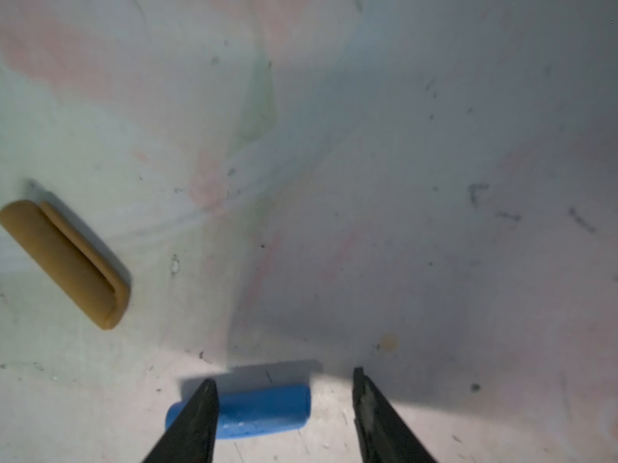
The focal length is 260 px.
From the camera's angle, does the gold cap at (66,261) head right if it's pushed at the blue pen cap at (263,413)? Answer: Yes.
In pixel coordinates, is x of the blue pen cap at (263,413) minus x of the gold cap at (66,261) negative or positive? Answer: Positive.
